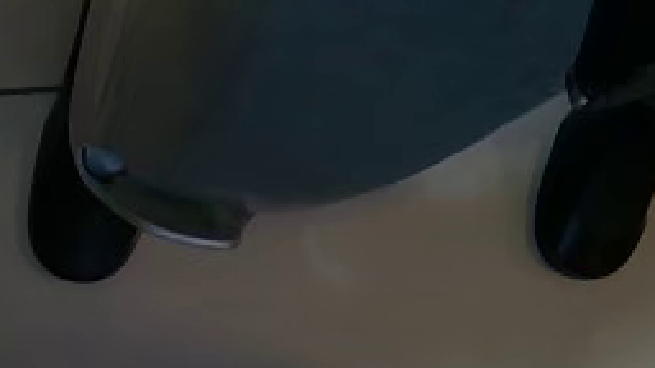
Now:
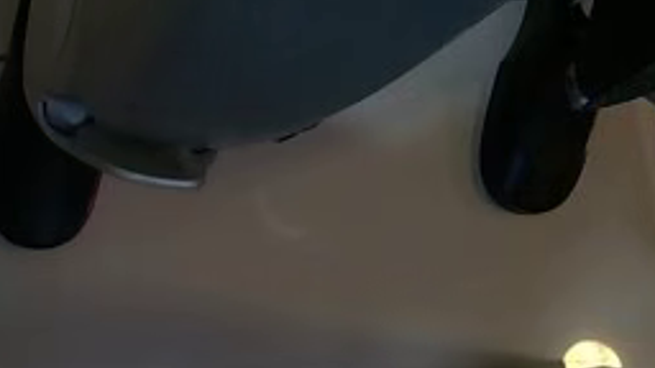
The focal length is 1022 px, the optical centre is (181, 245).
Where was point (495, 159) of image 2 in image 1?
[550, 221]
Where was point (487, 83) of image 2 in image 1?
[548, 141]
